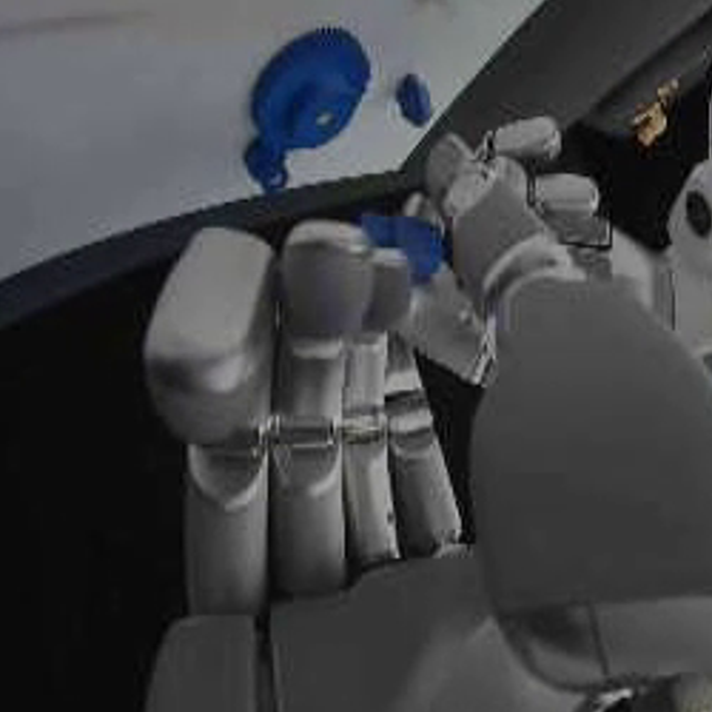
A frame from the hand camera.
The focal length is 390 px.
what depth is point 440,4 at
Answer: 169 millimeters
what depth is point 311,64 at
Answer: 155 millimeters
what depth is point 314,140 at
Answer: 191 millimeters
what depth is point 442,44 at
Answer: 204 millimeters
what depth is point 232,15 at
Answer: 124 millimeters
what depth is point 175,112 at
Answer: 150 millimeters
